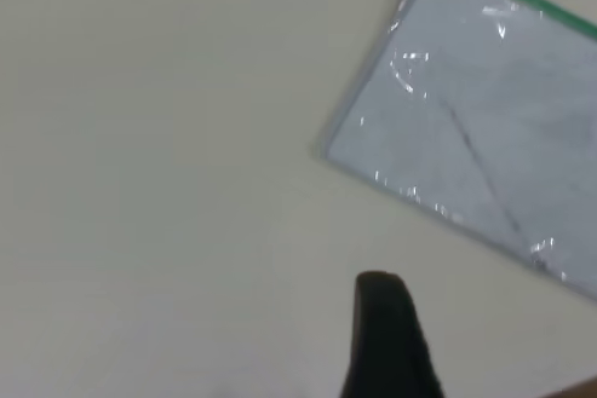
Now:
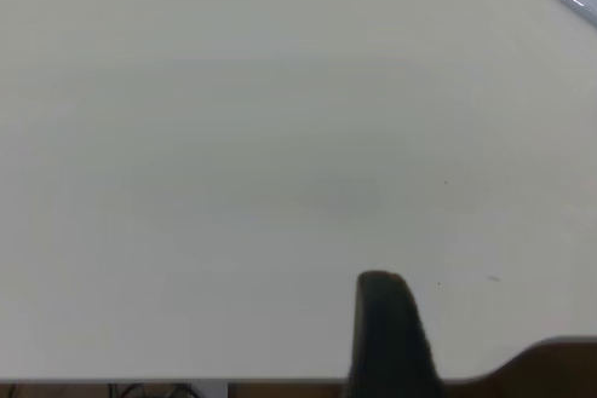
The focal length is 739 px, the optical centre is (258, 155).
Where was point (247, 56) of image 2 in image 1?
[83, 294]
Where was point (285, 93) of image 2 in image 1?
[127, 320]
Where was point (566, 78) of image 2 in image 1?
[344, 234]
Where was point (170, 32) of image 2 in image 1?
[6, 292]
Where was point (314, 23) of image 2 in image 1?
[131, 243]
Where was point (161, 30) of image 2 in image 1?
out of view
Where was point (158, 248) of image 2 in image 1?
out of view
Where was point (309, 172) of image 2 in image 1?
[168, 389]
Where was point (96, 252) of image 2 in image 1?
out of view
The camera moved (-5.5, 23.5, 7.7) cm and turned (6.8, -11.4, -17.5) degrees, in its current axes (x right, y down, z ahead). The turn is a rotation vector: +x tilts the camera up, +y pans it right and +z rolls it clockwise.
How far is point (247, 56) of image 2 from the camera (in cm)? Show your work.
Same point in image 1: (83, 294)
Lens distortion: small
Corrected for the turn = (83, 294) rotated by (-6.8, 11.4, 17.5) degrees = (182, 343)
Parallax in y = 343 − 56 = 287 px
Pixels from centre = 343 − 155 = 188 px
Depth = (focal length × move down − pixels from centre × move ahead) ÷ parallax = (739 × 23.5 − 188 × 7.7) ÷ 287 = (17366.5 − 1447.6) ÷ 287 = 15918.9 ÷ 287 = 55.5 cm
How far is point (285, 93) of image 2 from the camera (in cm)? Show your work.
Same point in image 1: (127, 320)
Lens distortion: small
Corrected for the turn = (127, 320) rotated by (-6.8, 11.4, 17.5) degrees = (214, 383)
Parallax in y = 383 − 93 = 290 px
Pixels from centre = 383 − 155 = 228 px
Depth = (focal length × move down − pixels from centre × move ahead) ÷ parallax = (739 × 23.5 − 228 × 7.7) ÷ 290 = (17366.5 − 1755.6) ÷ 290 = 15610.9 ÷ 290 = 53.8 cm
